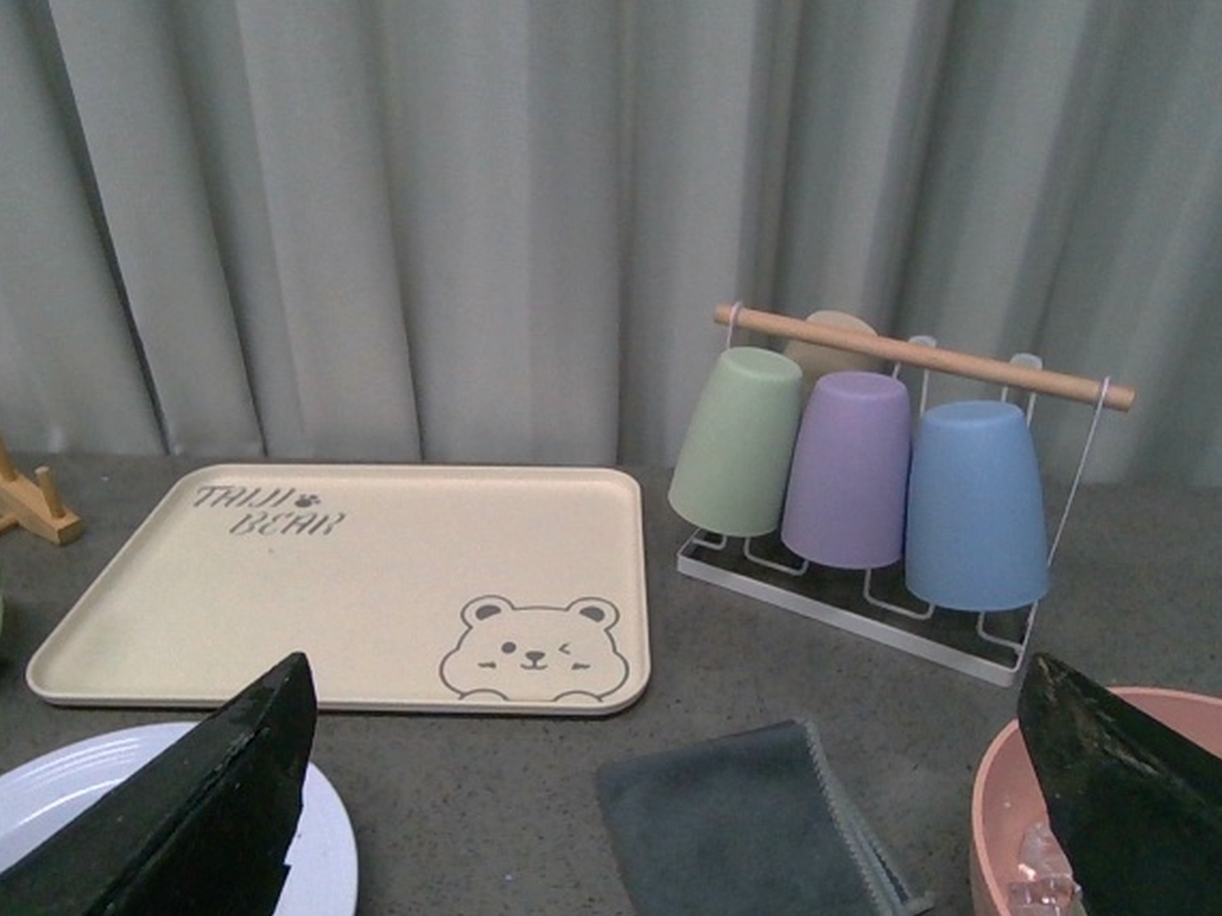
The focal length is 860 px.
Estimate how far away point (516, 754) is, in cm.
46.8
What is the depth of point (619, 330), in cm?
71.4
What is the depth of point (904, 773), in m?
0.454
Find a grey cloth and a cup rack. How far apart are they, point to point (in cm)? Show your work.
Grey cloth: pixel (752, 850), depth: about 40.5 cm
Cup rack: pixel (848, 626), depth: about 55.8 cm
Gap across the image: about 12.4 cm
Depth gap = 55.8 - 40.5 = 15.3 cm
Total distance = sqrt(gap across the image^2 + depth gap^2) = sqrt(12.4^2 + 15.3^2) = 19.7 cm
